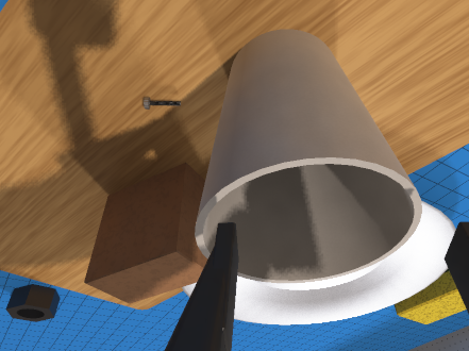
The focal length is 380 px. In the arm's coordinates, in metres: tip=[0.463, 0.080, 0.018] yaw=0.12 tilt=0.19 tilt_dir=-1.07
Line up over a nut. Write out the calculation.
Nut: at (33, 300)
Where the gripper would land: (298, 45)
Offset right in the image ≈ -0.244 m
Offset up in the image ≈ -0.266 m
Image right, in the arm's axes = (cos(yaw), sin(yaw)) = (cos(0.12), sin(0.12)) = (0.993, 0.120)
Image up, in the arm's axes = (-sin(yaw), cos(yaw)) = (-0.120, 0.993)
Move = offset right · image right + offset up · image up = -0.244 · (0.993, 0.120) + (-0.266) · (-0.120, 0.993) = (-0.210, -0.293) m
New position = tip + move = (0.463, 0.080) + (-0.210, -0.293) = (0.253, -0.213) m
Length of the move = √((-0.210)² + (-0.293)²) = 0.360 m
Lined up before the move (within 0.02 m)? 0.360 ≥ 0.02, so no
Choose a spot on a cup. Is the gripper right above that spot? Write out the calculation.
Cup: at (308, 203)
Where the gripper would land: (298, 45)
Offset right in the image ≈ 0.002 m
Offset up in the image ≈ -0.063 m
Image right, in the arm's axes = (cos(yaw), sin(yaw)) = (cos(0.12), sin(0.12)) = (0.993, 0.120)
Image up, in the arm's axes = (-sin(yaw), cos(yaw)) = (-0.120, 0.993)
Move = offset right · image right + offset up · image up = 0.002 · (0.993, 0.120) + (-0.063) · (-0.120, 0.993) = (0.010, -0.062) m
New position = tip + move = (0.463, 0.080) + (0.010, -0.062) = (0.473, 0.018) m
Length of the move = √(0.010² + (-0.062)²) = 0.063 m
Lined up (within 0.02 m)? 0.063 ≥ 0.02, so no
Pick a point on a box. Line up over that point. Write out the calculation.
Box: at (149, 237)
Where the gripper would land: (298, 45)
Offset right in the image ≈ -0.092 m
Offset up in the image ≈ -0.106 m
Image right, in the arm's axes = (cos(yaw), sin(yaw)) = (cos(0.12), sin(0.12)) = (0.993, 0.120)
Image up, in the arm's axes = (-sin(yaw), cos(yaw)) = (-0.120, 0.993)
Move = offset right · image right + offset up · image up = -0.092 · (0.993, 0.120) + (-0.106) · (-0.120, 0.993) = (-0.079, -0.116) m
New position = tip + move = (0.463, 0.080) + (-0.079, -0.116) = (0.384, -0.036) m
Length of the move = √((-0.079)² + (-0.116)²) = 0.140 m
Lined up before the move (within 0.02 m)? 0.140 ≥ 0.02, so no
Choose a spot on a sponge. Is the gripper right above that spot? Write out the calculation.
Sponge: at (432, 301)
Where the gripper would land: (298, 45)
Offset right in the image ≈ 0.158 m
Offset up in the image ≈ -0.305 m
Image right, in the arm's axes = (cos(yaw), sin(yaw)) = (cos(0.12), sin(0.12)) = (0.993, 0.120)
Image up, in the arm's axes = (-sin(yaw), cos(yaw)) = (-0.120, 0.993)
Move = offset right · image right + offset up · image up = 0.158 · (0.993, 0.120) + (-0.305) · (-0.120, 0.993) = (0.193, -0.284) m
New position = tip + move = (0.463, 0.080) + (0.193, -0.284) = (0.656, -0.204) m
Length of the move = √(0.193² + (-0.284)²) = 0.343 m
Lined up (within 0.02 m)? 0.343 ≥ 0.02, so no
